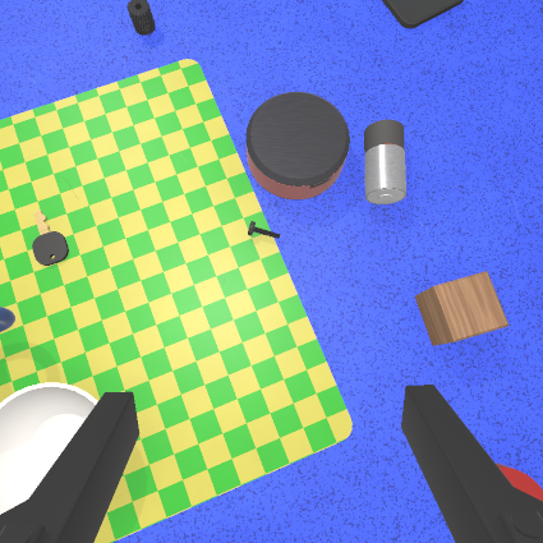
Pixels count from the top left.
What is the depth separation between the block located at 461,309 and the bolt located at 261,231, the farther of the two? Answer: 4.8 centimeters.
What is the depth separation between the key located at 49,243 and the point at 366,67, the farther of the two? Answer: 5.3 centimeters.
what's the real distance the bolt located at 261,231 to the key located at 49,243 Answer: 17.6 centimeters.
